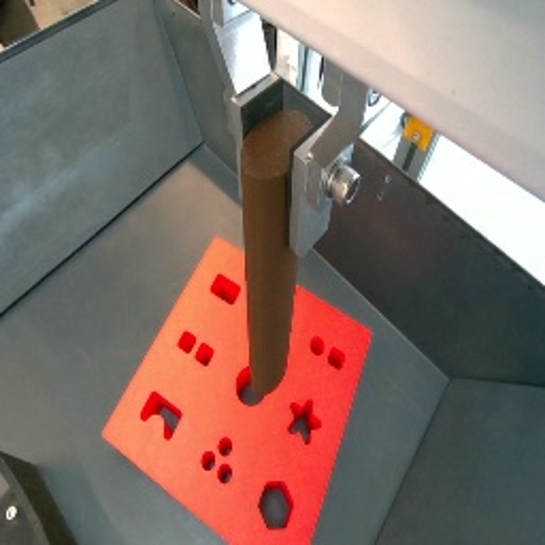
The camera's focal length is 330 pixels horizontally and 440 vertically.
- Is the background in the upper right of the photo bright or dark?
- Bright, nearly white
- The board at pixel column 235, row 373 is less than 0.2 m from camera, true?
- no
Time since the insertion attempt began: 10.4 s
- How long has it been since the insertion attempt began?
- 10.4 s
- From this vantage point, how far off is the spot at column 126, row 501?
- 0.372 m
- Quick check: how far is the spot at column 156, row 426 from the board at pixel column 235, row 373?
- 0.095 m
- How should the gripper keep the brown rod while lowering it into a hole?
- Hold it firmly and keep it aligned
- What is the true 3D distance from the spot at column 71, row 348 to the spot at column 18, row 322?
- 0.084 m
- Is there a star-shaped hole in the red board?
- Yes, there is
